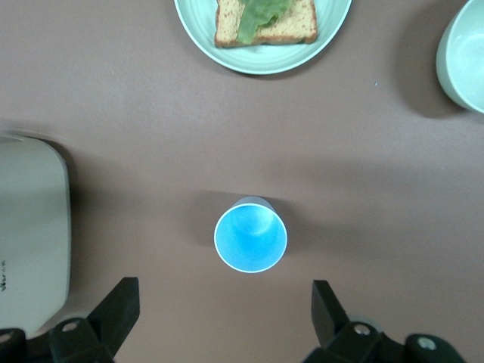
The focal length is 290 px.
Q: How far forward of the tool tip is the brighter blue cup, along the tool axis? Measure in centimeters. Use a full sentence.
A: The approach depth from the fingertips to the brighter blue cup is about 22.8 cm.
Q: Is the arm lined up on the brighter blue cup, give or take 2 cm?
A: No.
